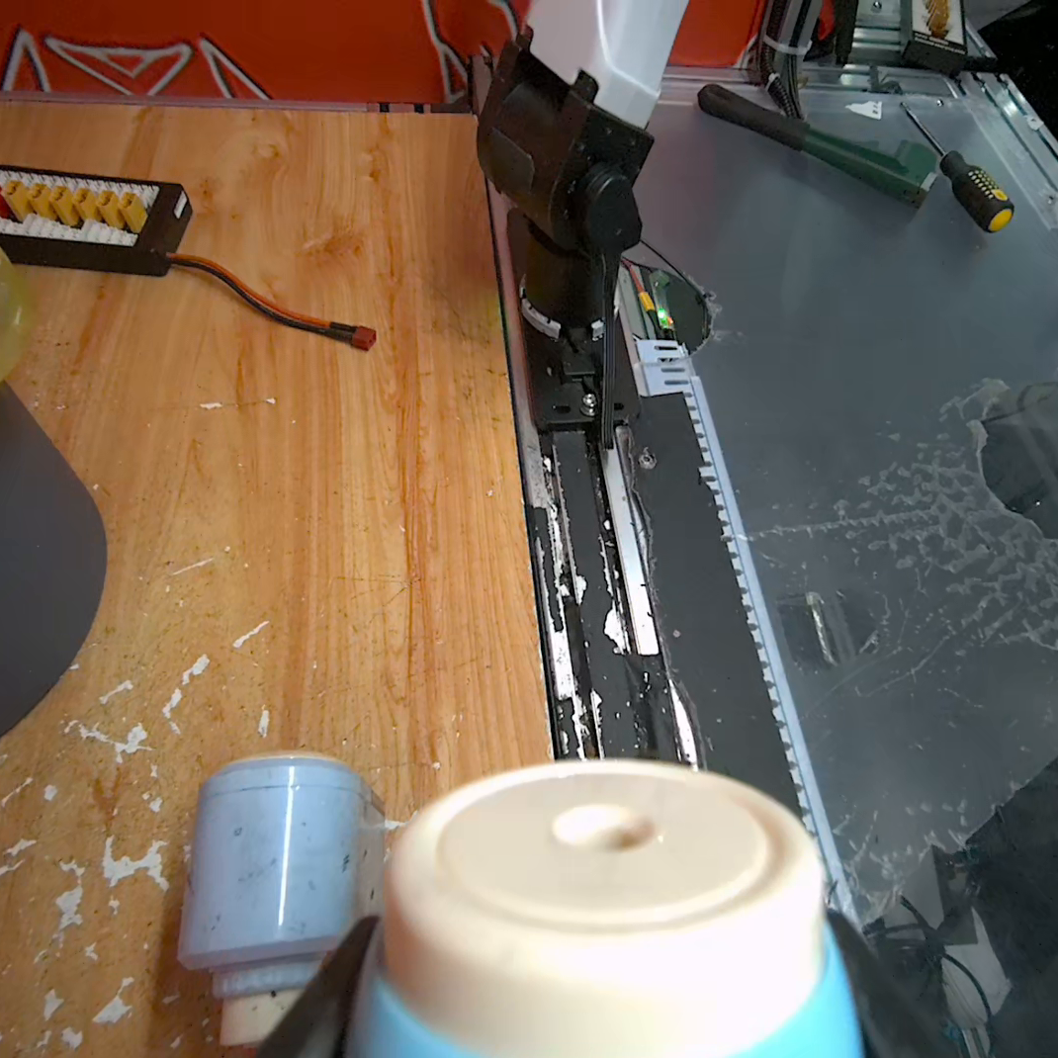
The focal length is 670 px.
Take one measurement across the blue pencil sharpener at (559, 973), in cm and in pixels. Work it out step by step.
Actual size ≈ 5.0 cm
Endpoints: (362, 973), (845, 973)
Apparent size = 845 − 362 = 483 px
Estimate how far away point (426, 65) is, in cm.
58.4
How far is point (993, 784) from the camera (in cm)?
35.5
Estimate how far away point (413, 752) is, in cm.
32.5
